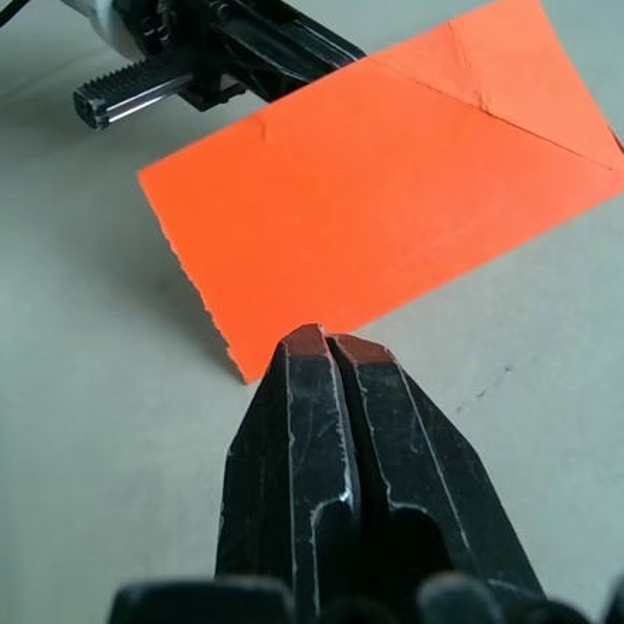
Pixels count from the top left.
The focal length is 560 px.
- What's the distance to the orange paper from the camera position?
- Judging by eye, the orange paper is 16 centimeters from the camera.
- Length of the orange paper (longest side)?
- Physically, the orange paper is about 14 centimeters in length.
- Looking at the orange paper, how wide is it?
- Side to side, the width of the orange paper is about 7 centimeters.
